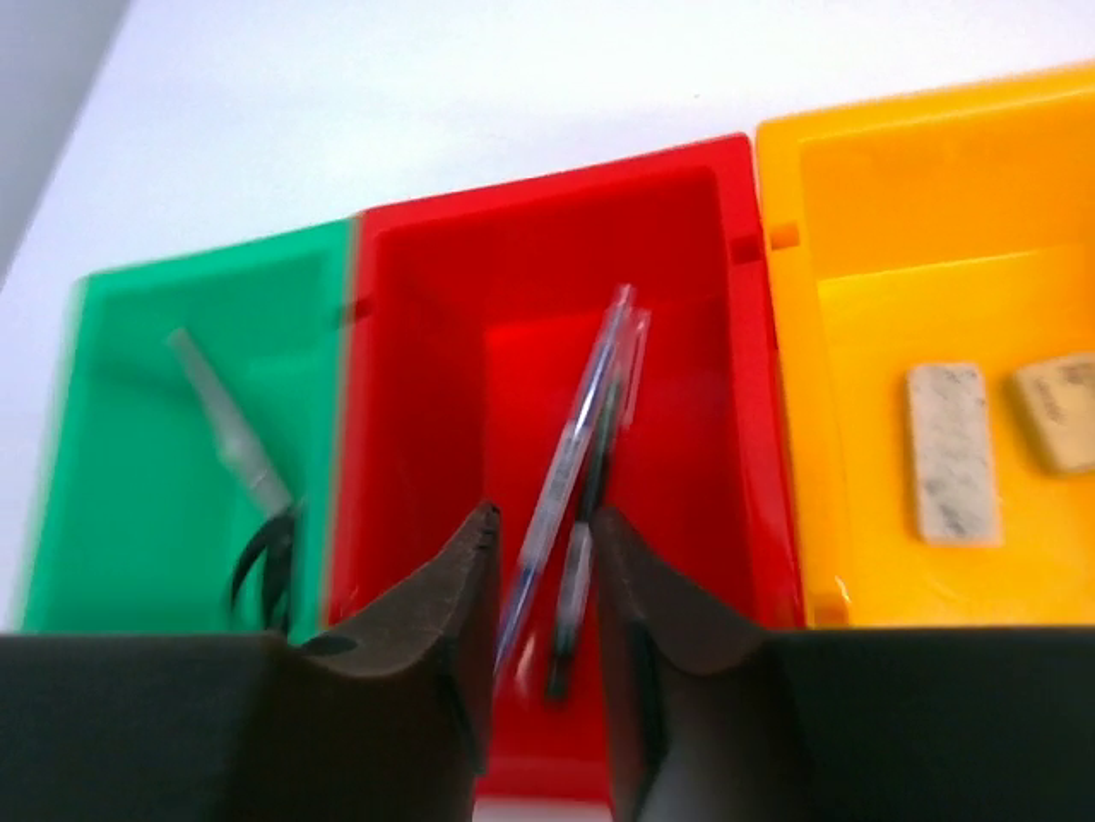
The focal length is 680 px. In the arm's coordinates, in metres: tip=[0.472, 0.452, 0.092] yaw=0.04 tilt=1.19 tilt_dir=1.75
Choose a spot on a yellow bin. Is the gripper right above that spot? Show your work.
Yellow bin: pixel (929, 218)
Going straight down, the gripper lands at: (637, 563)
Offset right in the picture: about 0.100 m
Offset up in the picture: about 0.090 m
Picture right, in the arm's axes = (cos(yaw), sin(yaw)) = (cos(0.04), sin(0.04)) = (0.999, 0.040)
Picture up, in the arm's axes = (-sin(yaw), cos(yaw)) = (-0.040, 0.999)
Move = offset right * picture right + offset up * picture up = 0.100 * (0.999, 0.040) + 0.090 * (-0.040, 0.999) = (0.096, 0.094) m
New position = tip + move = (0.472, 0.452) + (0.096, 0.094) = (0.568, 0.546) m
Length of the move = sqrt(0.096^2 + 0.094^2) = 0.134 m
Lined up (within 0.02 m)? 0.134 >= 0.02, so no
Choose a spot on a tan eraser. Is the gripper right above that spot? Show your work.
Tan eraser: pixel (1054, 386)
Going straight down, the gripper lands at: (637, 563)
Offset right in the picture: about 0.127 m
Offset up in the picture: about 0.041 m
Picture right, in the arm's axes = (cos(yaw), sin(yaw)) = (cos(0.04), sin(0.04)) = (0.999, 0.040)
Picture up, in the arm's axes = (-sin(yaw), cos(yaw)) = (-0.040, 0.999)
Move = offset right * picture right + offset up * picture up = 0.127 * (0.999, 0.040) + 0.041 * (-0.040, 0.999) = (0.125, 0.046) m
New position = tip + move = (0.472, 0.452) + (0.125, 0.046) = (0.597, 0.498) m
Length of the move = sqrt(0.125^2 + 0.046^2) = 0.133 m
Lined up (within 0.02 m)? 0.133 >= 0.02, so no
